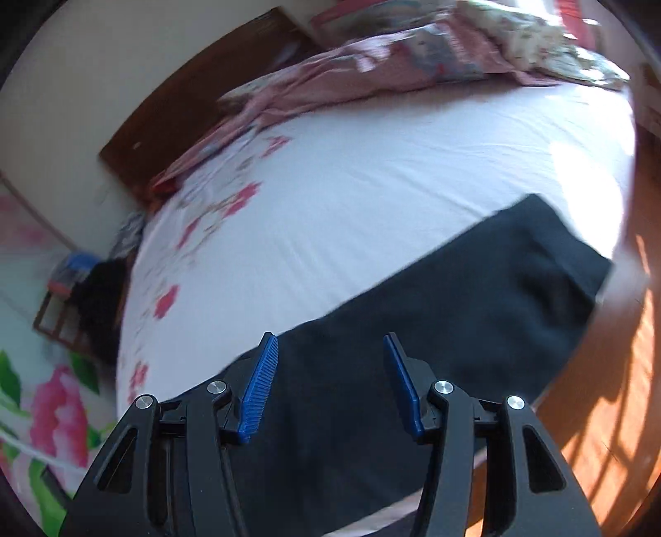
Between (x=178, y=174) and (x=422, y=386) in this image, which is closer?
(x=422, y=386)

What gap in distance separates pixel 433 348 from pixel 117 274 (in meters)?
1.394

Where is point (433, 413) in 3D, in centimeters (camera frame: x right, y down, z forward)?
(3.2, 4.3, 6.6)

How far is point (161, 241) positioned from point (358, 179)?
811mm

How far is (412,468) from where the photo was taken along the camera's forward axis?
0.477 feet

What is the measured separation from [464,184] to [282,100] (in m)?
0.844

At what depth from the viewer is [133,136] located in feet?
3.930

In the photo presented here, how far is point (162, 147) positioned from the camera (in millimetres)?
1347

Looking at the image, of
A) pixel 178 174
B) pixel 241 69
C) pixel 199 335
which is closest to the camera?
pixel 199 335

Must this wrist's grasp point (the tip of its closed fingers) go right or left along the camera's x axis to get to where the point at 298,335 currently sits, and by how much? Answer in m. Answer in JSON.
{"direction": "left", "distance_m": 0.035}

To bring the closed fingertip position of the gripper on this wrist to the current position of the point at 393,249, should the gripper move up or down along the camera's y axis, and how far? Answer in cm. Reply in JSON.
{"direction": "up", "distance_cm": 6.5}

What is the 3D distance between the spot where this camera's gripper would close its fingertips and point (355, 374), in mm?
97

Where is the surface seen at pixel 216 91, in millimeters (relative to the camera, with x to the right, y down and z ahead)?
(-818, -1319, 1337)

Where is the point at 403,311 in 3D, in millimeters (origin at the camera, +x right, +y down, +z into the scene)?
(65, 32, 221)

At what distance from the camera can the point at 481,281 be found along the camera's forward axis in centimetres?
19.6

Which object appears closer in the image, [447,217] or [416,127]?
[447,217]

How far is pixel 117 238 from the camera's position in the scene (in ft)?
4.486

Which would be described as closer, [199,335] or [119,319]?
[199,335]

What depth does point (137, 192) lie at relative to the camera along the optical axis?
138.0 cm

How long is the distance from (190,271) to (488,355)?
1.799 ft

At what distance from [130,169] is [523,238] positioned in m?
2.090

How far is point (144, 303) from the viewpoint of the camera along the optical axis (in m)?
0.582

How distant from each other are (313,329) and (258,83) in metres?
1.425

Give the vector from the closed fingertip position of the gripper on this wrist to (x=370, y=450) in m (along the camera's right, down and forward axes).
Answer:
(0.031, 0.104, 0.039)

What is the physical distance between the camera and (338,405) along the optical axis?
20.1cm

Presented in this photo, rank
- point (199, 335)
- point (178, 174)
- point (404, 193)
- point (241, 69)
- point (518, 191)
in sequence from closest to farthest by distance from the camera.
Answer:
1. point (518, 191)
2. point (404, 193)
3. point (199, 335)
4. point (178, 174)
5. point (241, 69)

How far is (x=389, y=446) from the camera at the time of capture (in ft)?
0.538
